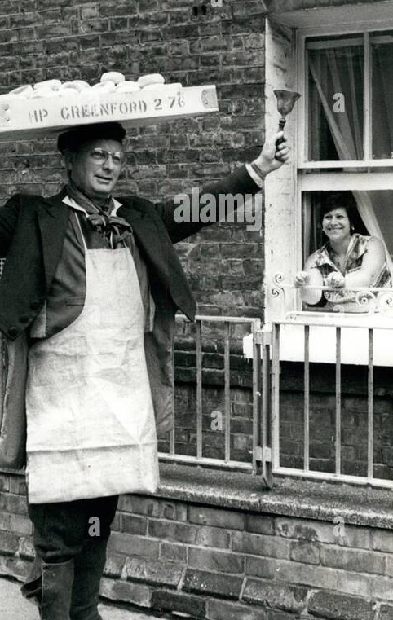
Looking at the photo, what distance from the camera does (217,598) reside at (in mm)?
4875

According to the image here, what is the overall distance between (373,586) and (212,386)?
1.43m

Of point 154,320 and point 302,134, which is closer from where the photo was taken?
point 154,320

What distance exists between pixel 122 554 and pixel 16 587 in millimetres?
623

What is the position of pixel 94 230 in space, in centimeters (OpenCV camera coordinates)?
(-40, -31, 400)

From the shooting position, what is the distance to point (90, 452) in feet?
12.9

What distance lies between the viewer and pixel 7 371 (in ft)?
13.3

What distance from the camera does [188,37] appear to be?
5.53 m

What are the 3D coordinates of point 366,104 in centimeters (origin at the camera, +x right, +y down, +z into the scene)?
(90, -109, 538)

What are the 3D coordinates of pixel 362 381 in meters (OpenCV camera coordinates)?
(0.82, 0.35, 5.08)

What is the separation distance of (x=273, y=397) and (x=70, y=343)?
132cm

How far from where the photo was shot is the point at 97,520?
164 inches

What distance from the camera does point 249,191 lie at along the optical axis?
4.05 meters

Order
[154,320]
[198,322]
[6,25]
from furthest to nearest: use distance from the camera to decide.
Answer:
[6,25], [198,322], [154,320]

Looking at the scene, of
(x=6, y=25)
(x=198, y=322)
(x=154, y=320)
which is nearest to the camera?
(x=154, y=320)

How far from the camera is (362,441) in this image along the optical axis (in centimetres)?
517

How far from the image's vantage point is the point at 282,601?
4.72m

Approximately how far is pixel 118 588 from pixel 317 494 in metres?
1.13

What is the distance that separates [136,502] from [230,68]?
7.61 ft

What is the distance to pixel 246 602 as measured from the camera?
4798 millimetres

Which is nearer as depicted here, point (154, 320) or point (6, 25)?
point (154, 320)

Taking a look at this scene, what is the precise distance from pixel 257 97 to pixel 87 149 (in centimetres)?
169
